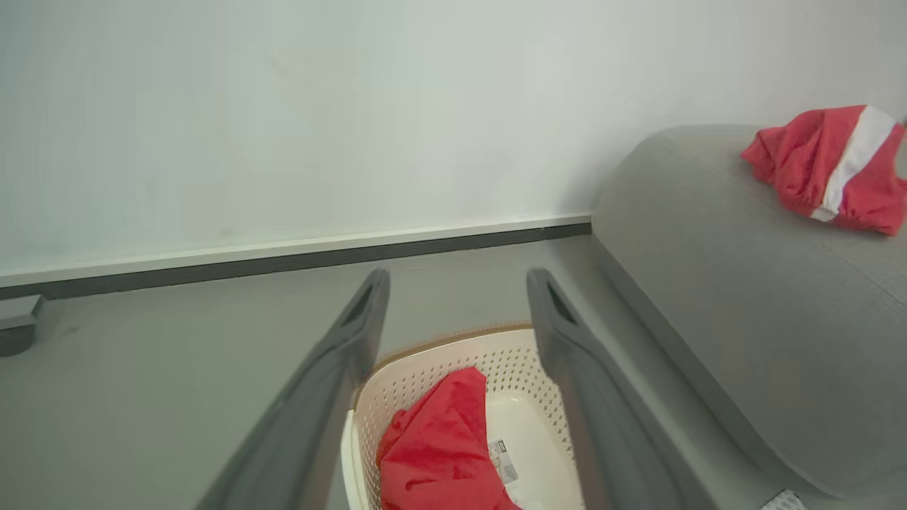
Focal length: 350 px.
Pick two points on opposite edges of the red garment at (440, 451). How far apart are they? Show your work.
True size: about 13.5 cm
Opposite edges: (378, 467), (486, 440)
Size in the image = sqrt((486 - 378)^2 + (467 - 440)^2) = 111 px
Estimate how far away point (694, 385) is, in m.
0.524
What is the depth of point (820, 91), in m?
0.765
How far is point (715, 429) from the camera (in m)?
0.513
